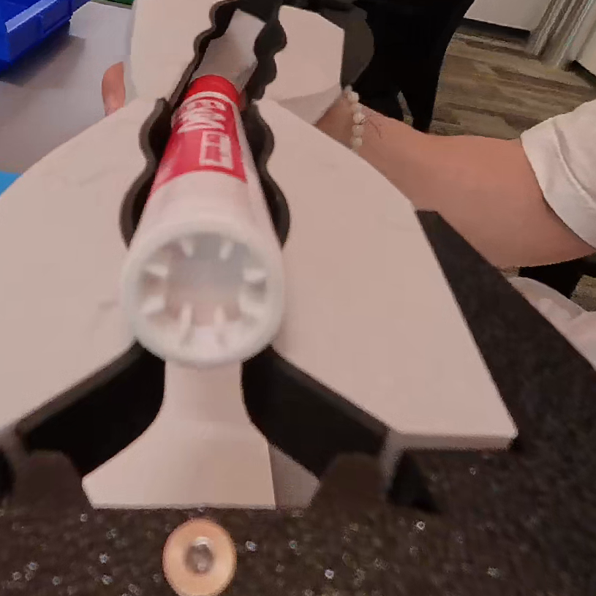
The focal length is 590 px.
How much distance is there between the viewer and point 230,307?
6.6 cm

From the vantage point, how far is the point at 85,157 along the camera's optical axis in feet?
0.32

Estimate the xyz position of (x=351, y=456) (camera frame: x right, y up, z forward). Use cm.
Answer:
(0.5, -1.5, 6.6)

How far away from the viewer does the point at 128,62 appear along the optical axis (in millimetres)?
151

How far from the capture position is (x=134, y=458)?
26.3 cm

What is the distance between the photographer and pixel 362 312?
8.1 centimetres

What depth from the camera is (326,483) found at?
0.211ft

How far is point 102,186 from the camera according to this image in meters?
0.09

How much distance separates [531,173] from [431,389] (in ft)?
1.35

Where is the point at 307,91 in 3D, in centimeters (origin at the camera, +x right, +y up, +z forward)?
(0.3, 6.2, 17.0)

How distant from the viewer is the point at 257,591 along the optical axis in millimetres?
54

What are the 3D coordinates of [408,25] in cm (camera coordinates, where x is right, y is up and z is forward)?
(19.2, 47.7, 98.8)

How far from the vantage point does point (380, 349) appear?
7.7 centimetres
